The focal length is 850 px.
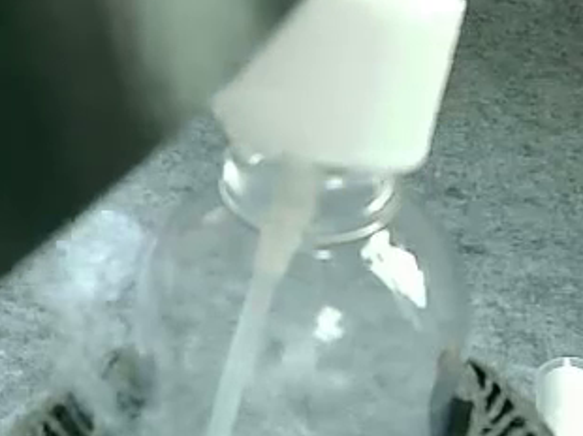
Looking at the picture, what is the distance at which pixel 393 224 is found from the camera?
0.100 meters

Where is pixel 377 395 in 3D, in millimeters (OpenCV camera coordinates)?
(11, 22, 105)

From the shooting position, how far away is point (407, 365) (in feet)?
0.346

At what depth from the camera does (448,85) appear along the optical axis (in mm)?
345

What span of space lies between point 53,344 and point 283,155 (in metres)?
0.171

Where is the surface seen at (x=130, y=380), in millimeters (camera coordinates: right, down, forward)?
(-21, 21, 112)

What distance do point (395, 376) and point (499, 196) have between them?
7.91 inches

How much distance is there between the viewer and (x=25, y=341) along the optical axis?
0.783ft

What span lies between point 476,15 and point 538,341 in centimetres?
18.8

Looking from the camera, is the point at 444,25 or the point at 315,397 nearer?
the point at 444,25

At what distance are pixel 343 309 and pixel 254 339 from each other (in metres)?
0.011

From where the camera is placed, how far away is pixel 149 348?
10.9 centimetres

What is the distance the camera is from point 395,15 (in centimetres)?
7.6

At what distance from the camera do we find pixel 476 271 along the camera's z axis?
0.879 ft

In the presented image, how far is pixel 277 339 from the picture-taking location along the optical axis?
10.0 centimetres

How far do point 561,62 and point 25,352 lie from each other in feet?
0.814

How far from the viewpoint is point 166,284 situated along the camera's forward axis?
0.347 ft

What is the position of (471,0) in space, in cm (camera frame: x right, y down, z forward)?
(8.4, -10.1, 39.6)

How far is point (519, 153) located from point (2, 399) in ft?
0.647
